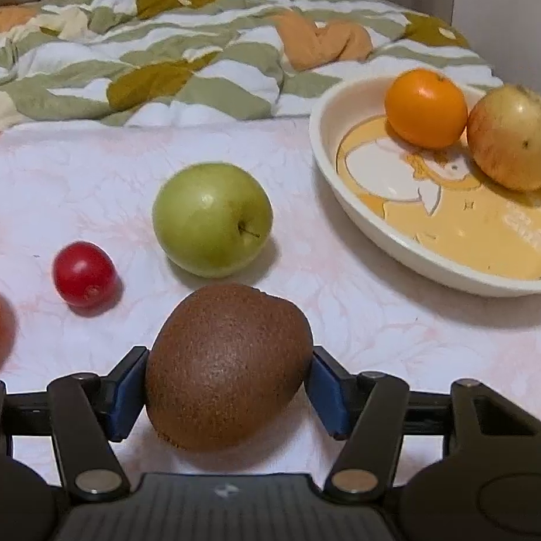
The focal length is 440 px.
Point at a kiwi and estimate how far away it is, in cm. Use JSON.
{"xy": [228, 366], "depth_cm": 11.5}
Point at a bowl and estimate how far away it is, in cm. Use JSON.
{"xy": [453, 272], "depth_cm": 17.3}
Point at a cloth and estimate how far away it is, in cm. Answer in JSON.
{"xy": [79, 167], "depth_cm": 27.2}
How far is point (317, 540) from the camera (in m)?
0.045
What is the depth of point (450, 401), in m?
0.083
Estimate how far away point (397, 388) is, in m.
0.089
